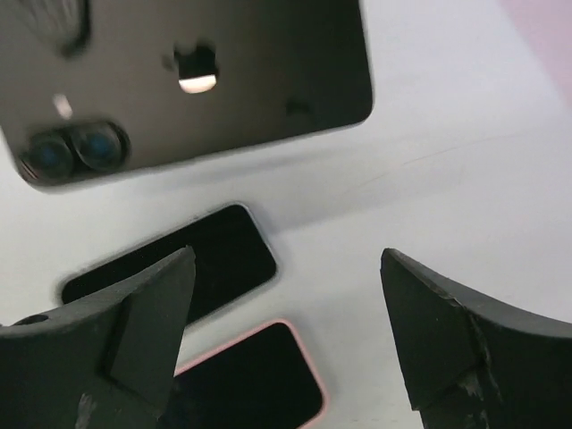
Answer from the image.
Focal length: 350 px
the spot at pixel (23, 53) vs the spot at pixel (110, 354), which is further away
spot at pixel (23, 53)

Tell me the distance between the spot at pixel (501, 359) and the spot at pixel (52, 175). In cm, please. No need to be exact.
16

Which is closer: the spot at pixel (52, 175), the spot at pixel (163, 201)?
spot at pixel (52, 175)

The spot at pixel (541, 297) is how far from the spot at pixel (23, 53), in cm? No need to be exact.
41

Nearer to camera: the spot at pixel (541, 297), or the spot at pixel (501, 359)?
spot at pixel (501, 359)

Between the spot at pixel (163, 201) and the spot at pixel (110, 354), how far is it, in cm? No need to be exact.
22

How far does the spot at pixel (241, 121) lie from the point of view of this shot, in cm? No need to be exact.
15

